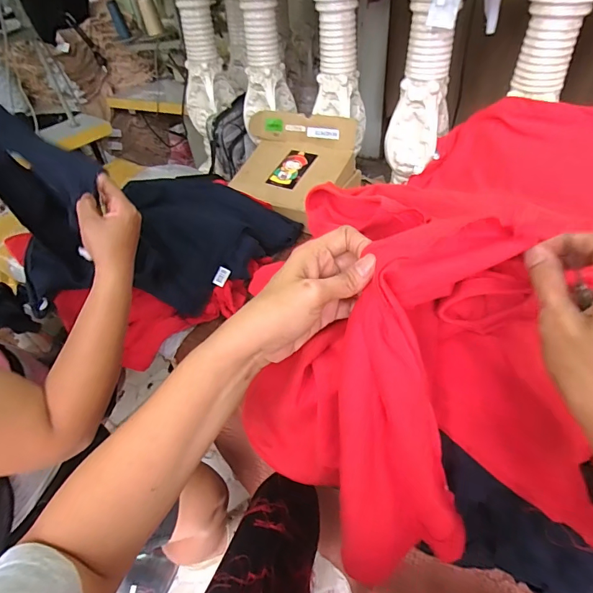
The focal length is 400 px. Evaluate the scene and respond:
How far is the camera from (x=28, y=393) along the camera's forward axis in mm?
457

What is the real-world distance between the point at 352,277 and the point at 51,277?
0.722m

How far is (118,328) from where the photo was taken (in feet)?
1.661

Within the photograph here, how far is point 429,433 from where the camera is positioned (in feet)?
1.095

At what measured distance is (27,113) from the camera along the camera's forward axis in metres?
1.276

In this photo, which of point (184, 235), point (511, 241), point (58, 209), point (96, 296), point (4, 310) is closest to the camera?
point (511, 241)

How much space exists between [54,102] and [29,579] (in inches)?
68.99

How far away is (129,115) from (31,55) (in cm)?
38.4

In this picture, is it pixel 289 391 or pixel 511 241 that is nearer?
pixel 511 241

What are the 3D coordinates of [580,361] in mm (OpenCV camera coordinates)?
(177, 40, 251)

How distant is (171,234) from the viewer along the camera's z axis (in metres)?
0.705

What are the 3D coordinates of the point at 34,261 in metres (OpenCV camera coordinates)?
(-0.544, -0.072, 0.839)

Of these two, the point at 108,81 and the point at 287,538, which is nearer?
the point at 287,538

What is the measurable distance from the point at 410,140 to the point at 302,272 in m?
0.701

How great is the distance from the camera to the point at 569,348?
25.7 cm

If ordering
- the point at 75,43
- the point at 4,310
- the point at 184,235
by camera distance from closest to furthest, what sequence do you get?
the point at 184,235, the point at 4,310, the point at 75,43

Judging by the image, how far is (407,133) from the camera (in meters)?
0.874

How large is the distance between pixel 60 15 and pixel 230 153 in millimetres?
1090

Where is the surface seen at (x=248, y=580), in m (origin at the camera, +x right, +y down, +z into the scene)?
(-0.067, 0.391, 0.564)

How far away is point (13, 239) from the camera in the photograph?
3.175 ft

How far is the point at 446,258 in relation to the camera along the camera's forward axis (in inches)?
11.59

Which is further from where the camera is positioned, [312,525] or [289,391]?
[312,525]

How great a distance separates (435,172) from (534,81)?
0.747ft
